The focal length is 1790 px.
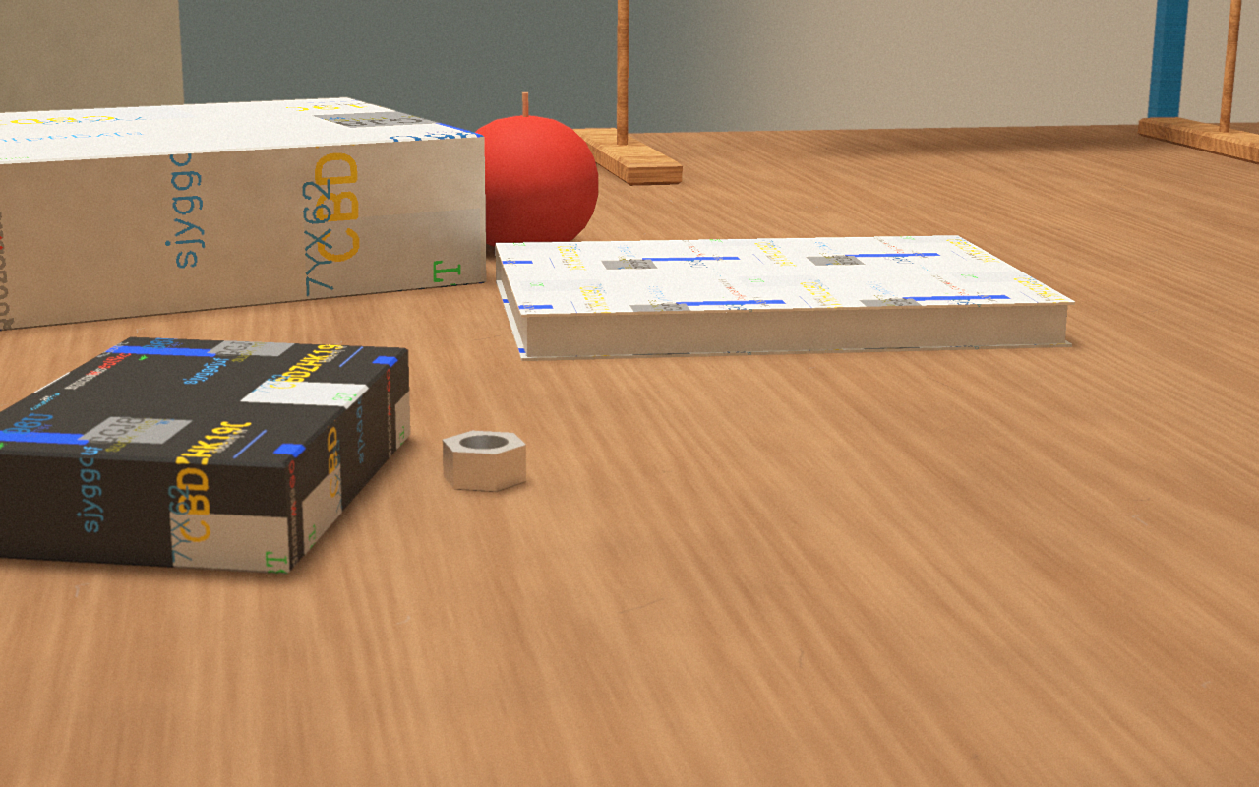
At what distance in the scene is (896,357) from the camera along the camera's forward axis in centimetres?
59.5

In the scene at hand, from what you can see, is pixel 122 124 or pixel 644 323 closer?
pixel 644 323

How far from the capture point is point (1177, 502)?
0.45 m

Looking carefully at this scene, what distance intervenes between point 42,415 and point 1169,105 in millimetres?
3559

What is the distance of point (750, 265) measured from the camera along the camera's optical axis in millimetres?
665

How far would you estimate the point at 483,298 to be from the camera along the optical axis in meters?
0.68

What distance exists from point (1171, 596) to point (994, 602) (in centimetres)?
4.0

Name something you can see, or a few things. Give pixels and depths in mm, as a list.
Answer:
- box (198, 453): 397 mm
- book (769, 298): 608 mm

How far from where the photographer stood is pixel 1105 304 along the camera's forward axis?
67.8 cm

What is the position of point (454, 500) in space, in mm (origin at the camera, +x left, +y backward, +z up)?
(44, -448, -27)

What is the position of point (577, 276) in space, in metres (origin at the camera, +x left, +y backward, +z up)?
(0.019, -0.641, 0.042)

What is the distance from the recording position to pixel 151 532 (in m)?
0.40

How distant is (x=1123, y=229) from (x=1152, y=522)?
0.43m

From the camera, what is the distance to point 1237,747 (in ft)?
1.05

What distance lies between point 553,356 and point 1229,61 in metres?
0.68

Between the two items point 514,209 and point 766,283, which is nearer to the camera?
point 766,283

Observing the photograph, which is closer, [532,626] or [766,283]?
[532,626]

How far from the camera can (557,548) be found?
415 millimetres
